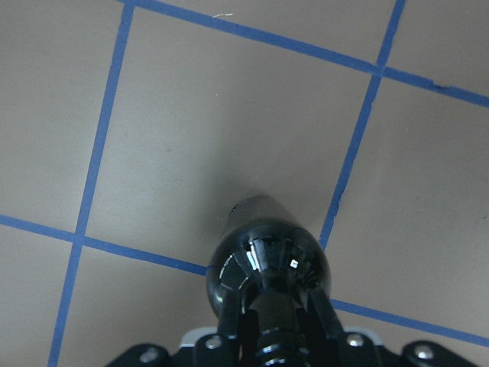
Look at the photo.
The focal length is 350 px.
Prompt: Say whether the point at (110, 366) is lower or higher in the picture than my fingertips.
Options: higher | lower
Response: lower

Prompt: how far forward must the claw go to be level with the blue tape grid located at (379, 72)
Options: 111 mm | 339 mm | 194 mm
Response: 194 mm

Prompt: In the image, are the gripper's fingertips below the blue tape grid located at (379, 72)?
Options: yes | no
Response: yes

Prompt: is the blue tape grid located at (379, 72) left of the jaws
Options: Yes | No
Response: No

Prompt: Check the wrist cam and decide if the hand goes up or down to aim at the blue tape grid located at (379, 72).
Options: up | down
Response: up

